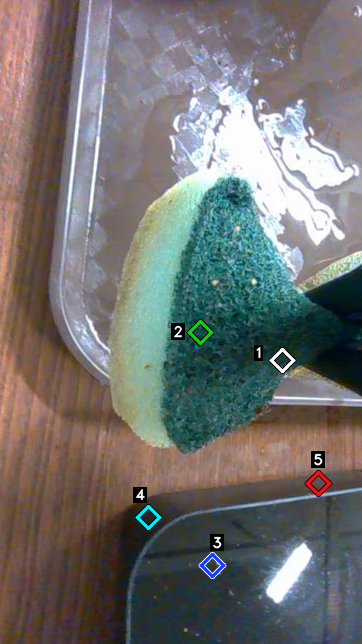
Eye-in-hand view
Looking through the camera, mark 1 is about 2.9 in away.
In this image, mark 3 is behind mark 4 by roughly 1.1 in.
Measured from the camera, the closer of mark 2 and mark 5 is mark 2.
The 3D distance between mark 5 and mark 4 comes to 3.9 in.
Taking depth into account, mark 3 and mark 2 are 6.3 in apart.
